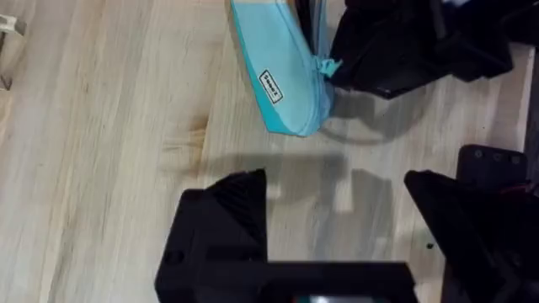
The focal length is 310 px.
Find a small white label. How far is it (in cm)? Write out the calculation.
Position in the image: (270, 85)
Edges: (263, 73), (278, 100)
Span in pixels = √((278 - 263)² + (100 - 73)²) = 31 px
True span ≈ 3.2 cm
Distance = focal length · true span / span in pixels = 310 · 3.2 / 31 = 32.0 cm
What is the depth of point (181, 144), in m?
0.35
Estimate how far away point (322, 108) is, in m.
0.29
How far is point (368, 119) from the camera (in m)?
0.35
